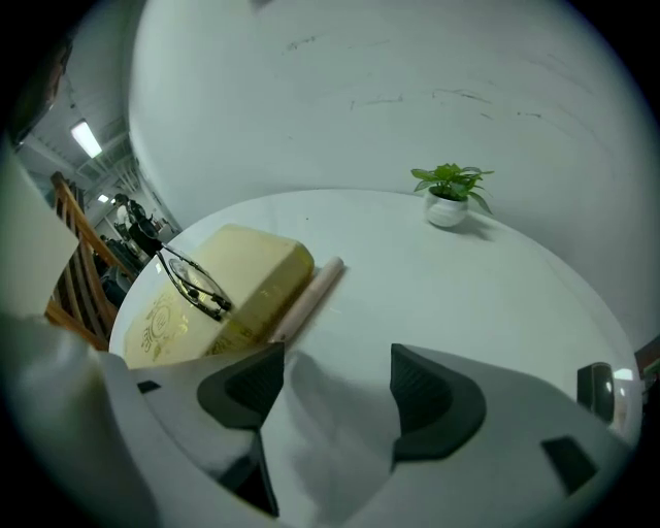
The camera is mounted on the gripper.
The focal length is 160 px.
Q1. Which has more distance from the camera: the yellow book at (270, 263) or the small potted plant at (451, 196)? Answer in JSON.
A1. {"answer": "small potted plant"}

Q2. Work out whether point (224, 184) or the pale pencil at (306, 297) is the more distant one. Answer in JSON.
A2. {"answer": "point (224, 184)"}

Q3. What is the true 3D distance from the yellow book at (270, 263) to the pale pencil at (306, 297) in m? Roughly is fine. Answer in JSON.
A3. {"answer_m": 0.04}

